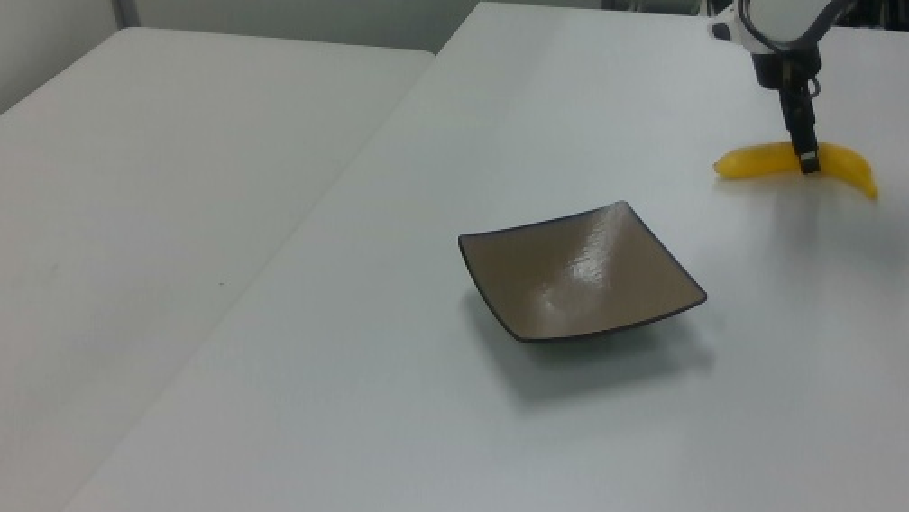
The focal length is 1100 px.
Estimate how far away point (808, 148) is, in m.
1.32
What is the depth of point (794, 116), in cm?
130.1
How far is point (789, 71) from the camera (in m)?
1.30
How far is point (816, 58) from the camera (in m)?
1.30
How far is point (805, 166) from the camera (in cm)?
135.9
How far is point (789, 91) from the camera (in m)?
1.31
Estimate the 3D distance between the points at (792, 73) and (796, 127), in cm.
6.4
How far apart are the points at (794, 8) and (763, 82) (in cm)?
21.8
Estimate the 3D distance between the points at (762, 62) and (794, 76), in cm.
4.1
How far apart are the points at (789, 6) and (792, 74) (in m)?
0.20
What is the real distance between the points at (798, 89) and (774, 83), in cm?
2.8
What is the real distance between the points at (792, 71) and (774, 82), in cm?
2.5
